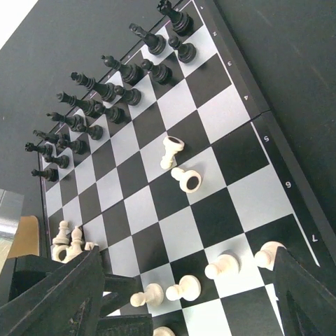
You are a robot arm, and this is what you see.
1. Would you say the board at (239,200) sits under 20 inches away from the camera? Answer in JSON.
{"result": true}
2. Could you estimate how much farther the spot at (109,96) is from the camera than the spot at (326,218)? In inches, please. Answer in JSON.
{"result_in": 5.1}
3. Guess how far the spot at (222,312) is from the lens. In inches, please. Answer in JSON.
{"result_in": 6.5}
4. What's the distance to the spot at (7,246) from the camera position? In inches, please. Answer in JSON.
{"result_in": 5.1}
